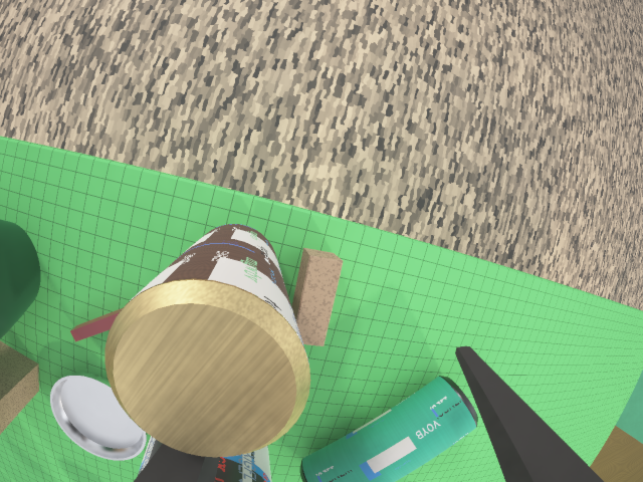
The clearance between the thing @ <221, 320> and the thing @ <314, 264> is 1.3cm.
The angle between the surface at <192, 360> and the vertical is 90°.
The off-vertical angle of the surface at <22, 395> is 0°.
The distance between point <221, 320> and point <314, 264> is 11.5cm.
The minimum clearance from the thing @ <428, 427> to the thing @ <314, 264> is 8.3cm.
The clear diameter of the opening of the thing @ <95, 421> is 8.0cm.
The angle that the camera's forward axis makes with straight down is 14°.
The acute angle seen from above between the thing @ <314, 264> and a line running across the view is 78°.
